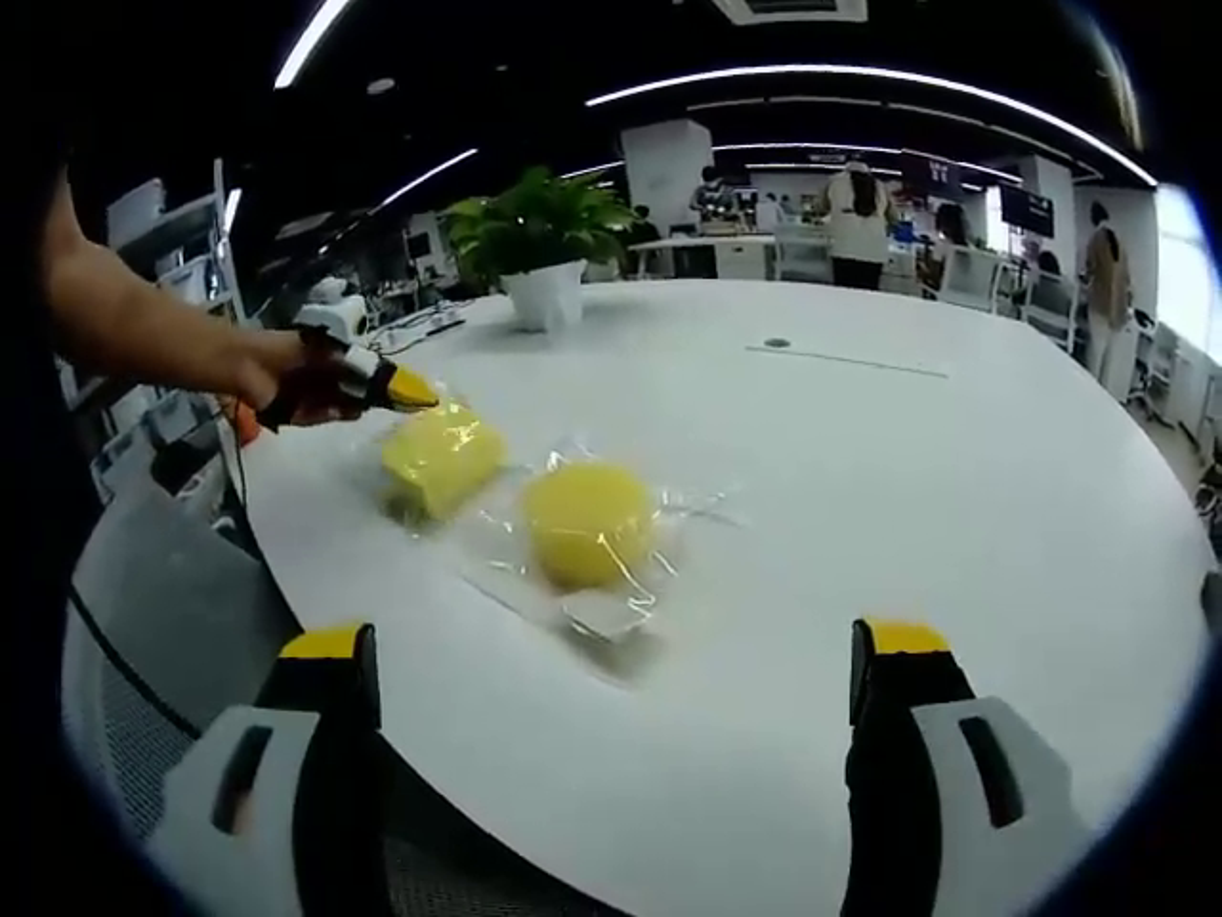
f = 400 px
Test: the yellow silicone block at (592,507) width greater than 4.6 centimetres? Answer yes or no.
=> Yes.
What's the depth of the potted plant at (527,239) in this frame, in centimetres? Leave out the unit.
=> 65.5
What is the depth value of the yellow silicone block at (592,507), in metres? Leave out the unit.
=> 0.228
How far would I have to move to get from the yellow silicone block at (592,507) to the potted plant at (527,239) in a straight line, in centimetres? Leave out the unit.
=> 61.6
